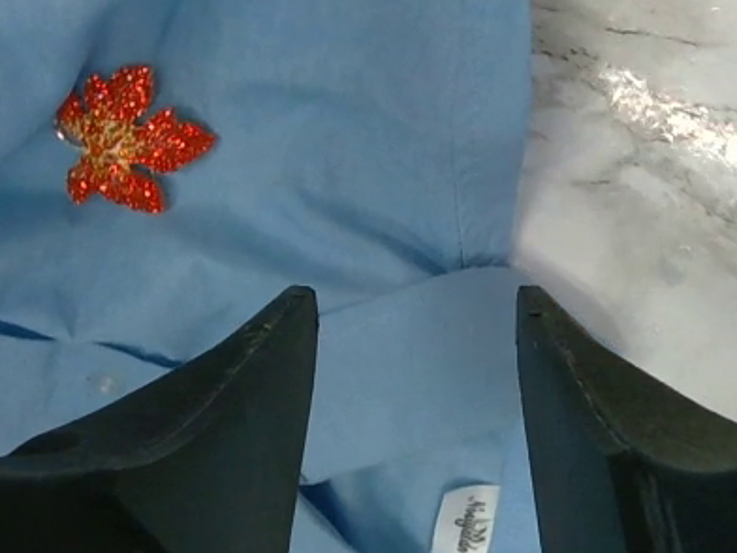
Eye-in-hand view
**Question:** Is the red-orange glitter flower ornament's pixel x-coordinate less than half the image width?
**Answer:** Yes

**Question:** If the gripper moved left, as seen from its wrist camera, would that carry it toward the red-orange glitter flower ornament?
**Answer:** Yes

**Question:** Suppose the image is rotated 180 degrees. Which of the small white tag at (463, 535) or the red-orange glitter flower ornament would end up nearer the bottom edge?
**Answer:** The red-orange glitter flower ornament

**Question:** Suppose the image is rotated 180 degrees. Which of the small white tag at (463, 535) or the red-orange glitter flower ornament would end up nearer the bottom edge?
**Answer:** The red-orange glitter flower ornament

